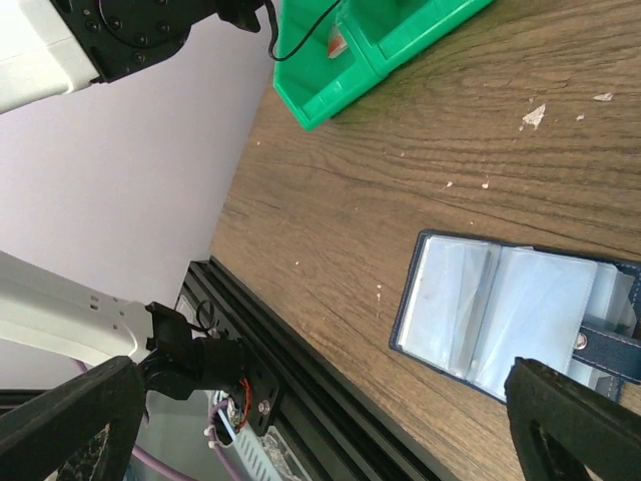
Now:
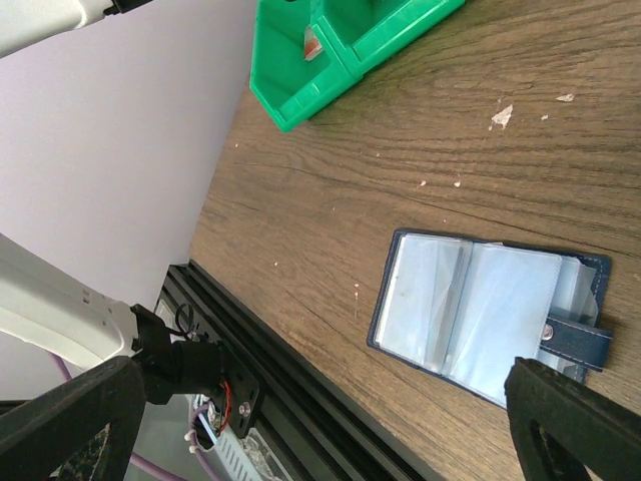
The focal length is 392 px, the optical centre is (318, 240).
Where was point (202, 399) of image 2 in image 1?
[222, 395]
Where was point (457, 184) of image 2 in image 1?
[485, 186]
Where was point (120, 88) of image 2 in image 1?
[145, 86]
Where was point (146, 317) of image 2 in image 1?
[165, 314]
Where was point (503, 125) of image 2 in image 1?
[535, 125]
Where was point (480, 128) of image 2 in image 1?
[510, 128]
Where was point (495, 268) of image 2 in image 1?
[525, 273]
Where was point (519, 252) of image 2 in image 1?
[551, 257]
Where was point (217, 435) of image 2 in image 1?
[237, 431]
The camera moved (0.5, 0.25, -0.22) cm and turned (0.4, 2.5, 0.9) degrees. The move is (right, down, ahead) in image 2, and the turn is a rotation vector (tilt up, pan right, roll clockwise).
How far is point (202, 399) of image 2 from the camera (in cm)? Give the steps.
Same point in image 1: (222, 395)
Lens distortion: small
With the camera's turn undone = (222, 395) rotated by (-0.4, -2.5, -0.9) degrees = (206, 402)
Shift in x = 206 - 202 = 4 px, too small to triangulate
Depth ≈ 53.4 cm
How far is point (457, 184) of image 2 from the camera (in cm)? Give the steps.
Same point in image 1: (485, 186)
Lens distortion: small
With the camera's turn undone = (485, 186) rotated by (-0.4, -2.5, -0.9) degrees = (464, 187)
Shift in x = 464 - 457 = 7 px, too small to triangulate
Depth ≈ 30.8 cm
